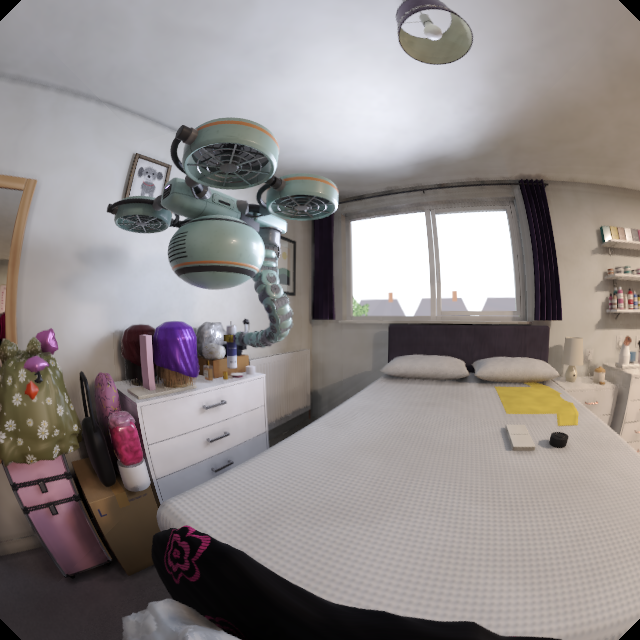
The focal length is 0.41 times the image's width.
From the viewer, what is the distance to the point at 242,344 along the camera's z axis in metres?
1.242

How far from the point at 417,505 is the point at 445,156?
2.118 m

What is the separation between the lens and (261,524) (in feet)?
1.408

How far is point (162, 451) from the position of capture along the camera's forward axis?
0.874 m

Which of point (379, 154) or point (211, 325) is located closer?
point (211, 325)

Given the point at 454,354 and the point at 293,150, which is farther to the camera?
the point at 454,354

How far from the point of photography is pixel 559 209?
4.775 ft

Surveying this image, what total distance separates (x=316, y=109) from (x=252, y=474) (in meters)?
1.760

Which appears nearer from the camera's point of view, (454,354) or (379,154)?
(379,154)

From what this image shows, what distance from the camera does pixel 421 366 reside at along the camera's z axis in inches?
65.73

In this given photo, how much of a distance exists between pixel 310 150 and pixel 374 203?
91.8cm

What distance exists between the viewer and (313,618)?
0.115m

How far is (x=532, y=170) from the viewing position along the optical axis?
4.675ft

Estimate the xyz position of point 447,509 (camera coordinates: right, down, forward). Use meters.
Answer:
(0.289, 0.429, 0.440)

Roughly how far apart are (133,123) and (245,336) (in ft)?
4.771

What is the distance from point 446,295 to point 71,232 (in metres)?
4.287

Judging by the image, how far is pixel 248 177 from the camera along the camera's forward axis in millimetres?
637

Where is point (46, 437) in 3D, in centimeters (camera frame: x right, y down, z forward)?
(-92.8, 39.9, 47.9)

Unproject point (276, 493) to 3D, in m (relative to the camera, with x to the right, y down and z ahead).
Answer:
(-0.108, 0.429, 0.549)

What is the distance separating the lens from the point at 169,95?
0.896 meters

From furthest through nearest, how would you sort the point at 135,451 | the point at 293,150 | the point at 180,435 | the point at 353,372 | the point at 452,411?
the point at 353,372
the point at 293,150
the point at 452,411
the point at 180,435
the point at 135,451

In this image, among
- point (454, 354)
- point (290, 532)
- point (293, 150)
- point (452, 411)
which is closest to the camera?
point (290, 532)

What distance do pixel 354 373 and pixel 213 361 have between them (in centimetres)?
150.1
